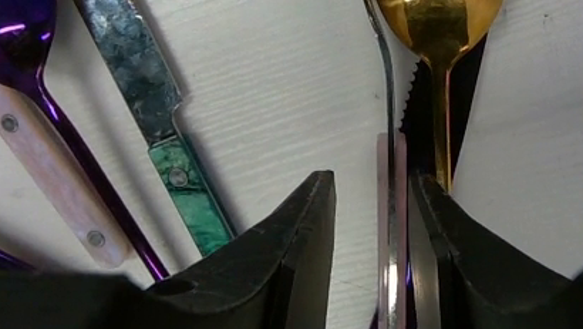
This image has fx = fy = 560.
Query: From the camera's view, a person staring at the teal-handled knife at <132, 66> hears 'look at the dark blue knife at <467, 87>'. Which way do they turn, left or right?
Result: Right.
Query: If a robot told to pick up whichever of the pink-handled utensil at <383, 194> or the teal-handled knife at <132, 66> is on the left grabbed the wrong one, which did it grab?
Result: The pink-handled utensil.
Query: Quick one: tapping the pink handle at <40, 165> to move it farther from the pink-handled utensil at <383, 194>. left or right side, as seen in the image?
Result: Right.
Query: From the viewpoint of someone looking back toward the camera, is the dark blue knife at <467, 87> left of the pink handle at <40, 165>?
Result: Yes.
